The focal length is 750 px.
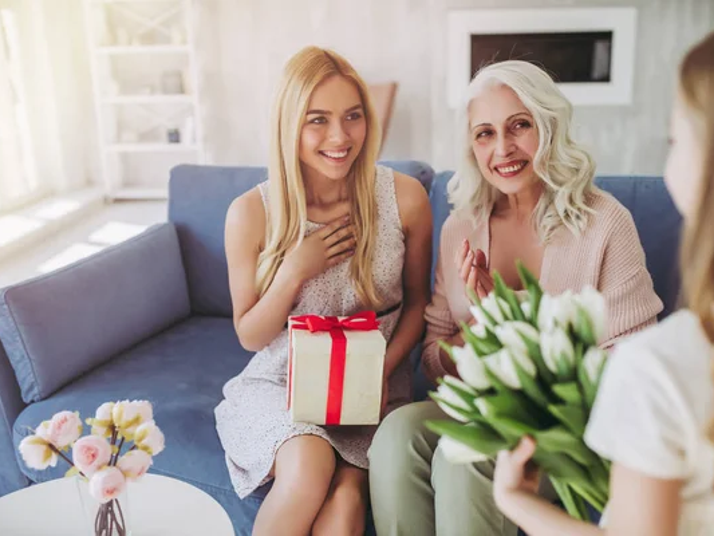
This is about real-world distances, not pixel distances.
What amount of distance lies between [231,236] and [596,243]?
85 cm

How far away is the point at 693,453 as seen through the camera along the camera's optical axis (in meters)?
0.76

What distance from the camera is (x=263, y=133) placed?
560 centimetres

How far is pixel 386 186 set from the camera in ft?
6.14

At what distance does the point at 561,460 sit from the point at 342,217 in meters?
1.02

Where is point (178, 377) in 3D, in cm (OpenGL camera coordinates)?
(-48, -29, -202)

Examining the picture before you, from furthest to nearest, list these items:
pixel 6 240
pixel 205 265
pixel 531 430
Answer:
1. pixel 6 240
2. pixel 205 265
3. pixel 531 430

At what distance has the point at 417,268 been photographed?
1.87 meters

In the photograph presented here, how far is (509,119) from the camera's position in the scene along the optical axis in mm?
1641

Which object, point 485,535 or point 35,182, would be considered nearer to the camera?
point 485,535

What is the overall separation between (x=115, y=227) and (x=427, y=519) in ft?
12.2

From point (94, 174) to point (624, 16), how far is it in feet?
12.8

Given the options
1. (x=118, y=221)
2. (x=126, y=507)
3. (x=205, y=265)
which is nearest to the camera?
(x=126, y=507)

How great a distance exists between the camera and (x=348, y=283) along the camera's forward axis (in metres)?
1.81

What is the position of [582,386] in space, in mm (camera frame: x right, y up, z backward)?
(267, -141, -889)

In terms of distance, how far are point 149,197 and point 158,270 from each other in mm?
3366

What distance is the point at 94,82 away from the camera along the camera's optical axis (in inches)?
203

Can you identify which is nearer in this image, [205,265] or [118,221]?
[205,265]

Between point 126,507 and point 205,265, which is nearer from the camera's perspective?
point 126,507

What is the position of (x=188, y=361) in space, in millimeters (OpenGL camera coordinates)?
(-473, -261, -2120)

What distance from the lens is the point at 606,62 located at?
5.10 meters

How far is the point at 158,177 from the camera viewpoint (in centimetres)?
579

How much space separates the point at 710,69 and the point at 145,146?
4.98m
